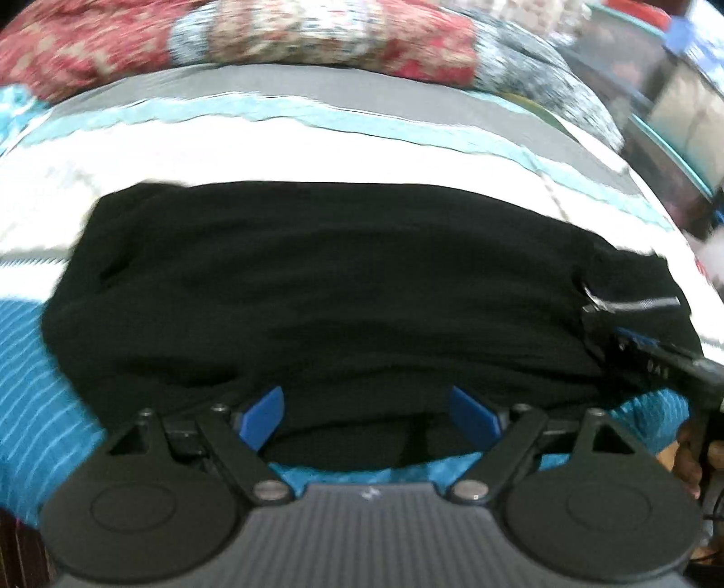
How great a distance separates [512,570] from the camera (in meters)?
0.037

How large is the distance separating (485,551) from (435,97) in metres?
0.679

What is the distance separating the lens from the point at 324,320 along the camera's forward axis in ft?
0.621

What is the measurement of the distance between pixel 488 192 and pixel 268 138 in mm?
272

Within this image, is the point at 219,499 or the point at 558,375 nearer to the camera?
the point at 219,499

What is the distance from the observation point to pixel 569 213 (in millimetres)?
396

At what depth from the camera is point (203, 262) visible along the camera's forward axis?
192mm

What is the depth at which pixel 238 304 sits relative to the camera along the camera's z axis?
18.7 cm

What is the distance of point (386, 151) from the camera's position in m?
0.386

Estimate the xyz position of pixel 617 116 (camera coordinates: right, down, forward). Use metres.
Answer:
(0.804, -0.626, 0.731)

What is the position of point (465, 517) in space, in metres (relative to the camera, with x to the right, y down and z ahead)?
(0.017, 0.038, 0.051)

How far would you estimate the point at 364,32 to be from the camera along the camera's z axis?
483 mm

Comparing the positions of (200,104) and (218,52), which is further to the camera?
(218,52)

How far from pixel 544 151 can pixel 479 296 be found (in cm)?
47.4

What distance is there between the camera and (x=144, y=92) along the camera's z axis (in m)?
0.386

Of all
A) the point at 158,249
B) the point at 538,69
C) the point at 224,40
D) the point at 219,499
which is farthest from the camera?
the point at 538,69

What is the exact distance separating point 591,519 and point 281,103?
0.527 metres

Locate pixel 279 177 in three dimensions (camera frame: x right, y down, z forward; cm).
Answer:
(-9.0, -13.2, 31.0)

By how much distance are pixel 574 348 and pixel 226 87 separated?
58.5 centimetres

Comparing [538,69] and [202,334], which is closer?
[202,334]

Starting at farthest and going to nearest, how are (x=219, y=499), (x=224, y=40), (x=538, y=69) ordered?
(x=538, y=69) → (x=224, y=40) → (x=219, y=499)

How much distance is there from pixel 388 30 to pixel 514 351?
0.643 metres

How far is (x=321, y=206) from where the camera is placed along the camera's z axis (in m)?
0.241
